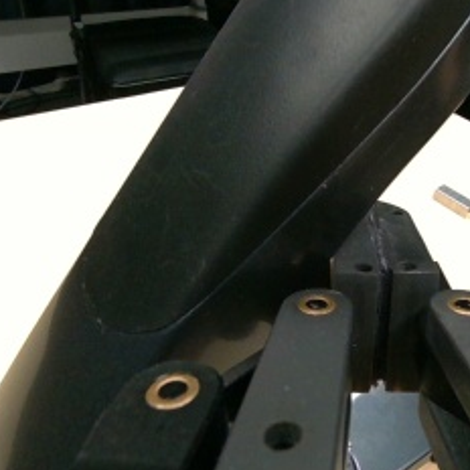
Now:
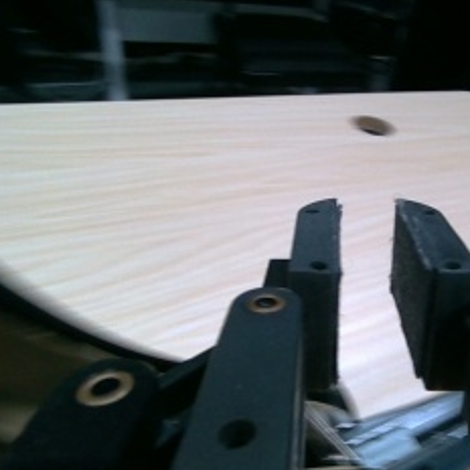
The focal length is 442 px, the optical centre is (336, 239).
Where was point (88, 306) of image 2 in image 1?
out of view
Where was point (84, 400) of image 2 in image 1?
on the gripper
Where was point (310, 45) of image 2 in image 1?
[184, 45]
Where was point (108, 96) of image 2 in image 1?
out of view
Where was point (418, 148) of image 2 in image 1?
hidden
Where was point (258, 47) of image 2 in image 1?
[122, 56]
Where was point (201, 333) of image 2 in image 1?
out of view
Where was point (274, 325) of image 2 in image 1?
on the gripper
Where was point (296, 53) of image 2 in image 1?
[167, 56]
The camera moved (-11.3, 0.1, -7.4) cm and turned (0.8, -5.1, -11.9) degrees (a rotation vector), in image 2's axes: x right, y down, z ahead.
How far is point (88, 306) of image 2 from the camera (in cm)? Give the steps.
Match in image 1: out of view, so can't triangulate
Estimated depth ≈ 26.7 cm
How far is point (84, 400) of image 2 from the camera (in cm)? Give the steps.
Match in image 1: it moves with the camera, so can't triangulate
Estimated depth ≈ 5.6 cm
